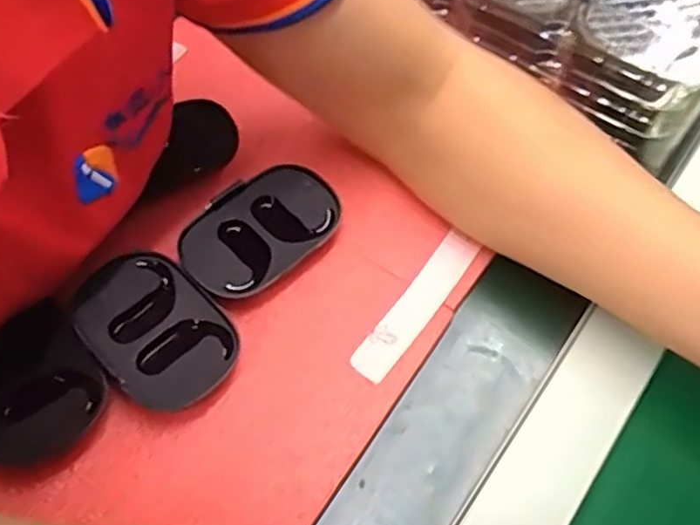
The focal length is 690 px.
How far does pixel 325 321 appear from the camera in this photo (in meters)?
0.354

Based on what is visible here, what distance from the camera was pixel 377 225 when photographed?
386mm

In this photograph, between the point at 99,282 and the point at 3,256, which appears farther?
the point at 99,282

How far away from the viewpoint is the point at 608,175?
327 millimetres

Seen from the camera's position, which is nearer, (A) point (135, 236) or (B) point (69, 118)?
(B) point (69, 118)

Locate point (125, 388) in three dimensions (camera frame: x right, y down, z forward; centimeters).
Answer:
(-10.4, 5.8, 31.9)

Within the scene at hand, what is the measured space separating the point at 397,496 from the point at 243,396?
0.287 feet

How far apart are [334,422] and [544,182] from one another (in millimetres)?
152

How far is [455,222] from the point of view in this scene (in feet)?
1.233

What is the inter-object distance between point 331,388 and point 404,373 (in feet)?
0.120

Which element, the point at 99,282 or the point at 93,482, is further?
the point at 99,282

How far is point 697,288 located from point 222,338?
22.2 centimetres

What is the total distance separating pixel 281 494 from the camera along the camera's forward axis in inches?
12.21

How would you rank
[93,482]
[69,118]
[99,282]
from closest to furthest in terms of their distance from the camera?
[69,118] < [93,482] < [99,282]

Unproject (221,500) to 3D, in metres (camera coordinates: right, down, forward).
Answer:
(-0.058, 0.107, 0.310)

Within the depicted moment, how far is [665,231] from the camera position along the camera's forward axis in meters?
0.315

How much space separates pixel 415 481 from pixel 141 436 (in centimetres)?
13.1

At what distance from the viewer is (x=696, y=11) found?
392 millimetres

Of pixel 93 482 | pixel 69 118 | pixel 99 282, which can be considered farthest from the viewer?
pixel 99 282

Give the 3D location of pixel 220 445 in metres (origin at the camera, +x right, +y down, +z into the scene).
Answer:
(-0.061, 0.086, 0.323)

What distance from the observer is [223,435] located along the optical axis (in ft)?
1.066

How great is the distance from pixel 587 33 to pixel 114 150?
255mm

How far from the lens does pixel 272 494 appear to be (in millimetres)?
311
